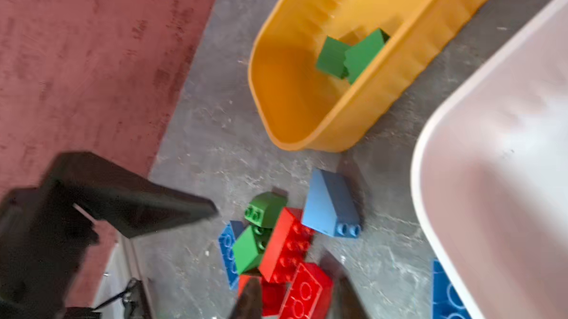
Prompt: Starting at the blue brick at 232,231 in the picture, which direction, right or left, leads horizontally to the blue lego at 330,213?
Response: right

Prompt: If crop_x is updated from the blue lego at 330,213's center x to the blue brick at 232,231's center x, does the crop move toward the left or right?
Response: left

